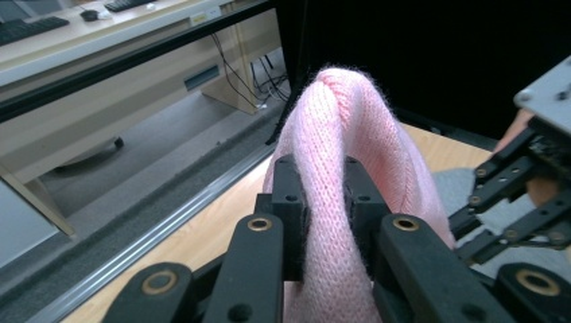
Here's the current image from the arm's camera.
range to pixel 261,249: 6.3 cm
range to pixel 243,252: 6.2 cm
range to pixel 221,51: 152.8 cm
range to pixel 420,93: 137.8 cm
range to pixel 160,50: 96.0 cm
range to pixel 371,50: 141.9 cm
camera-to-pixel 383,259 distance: 7.2 cm
